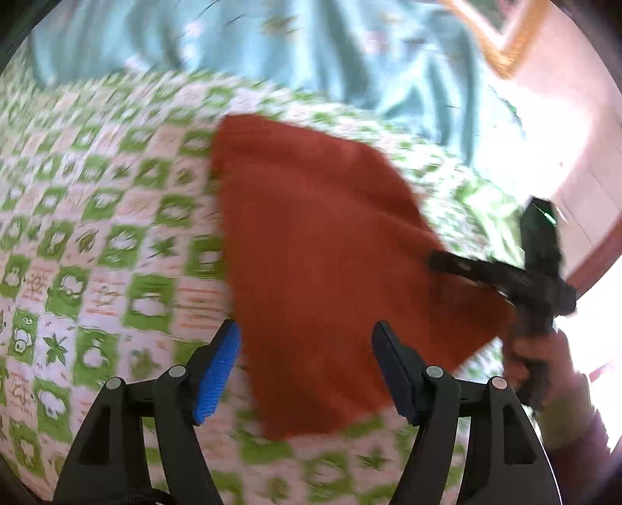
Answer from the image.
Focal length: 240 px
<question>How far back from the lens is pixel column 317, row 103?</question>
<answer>approx. 30.4 cm</answer>
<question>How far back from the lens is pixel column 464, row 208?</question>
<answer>approx. 44.8 cm</answer>
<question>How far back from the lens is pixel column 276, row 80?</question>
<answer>approx. 30.1 cm</answer>
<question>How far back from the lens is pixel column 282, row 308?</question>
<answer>approx. 16.6 cm</answer>
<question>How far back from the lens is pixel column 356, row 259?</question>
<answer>approx. 20.5 cm</answer>
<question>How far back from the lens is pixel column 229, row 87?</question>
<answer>approx. 26.8 cm</answer>
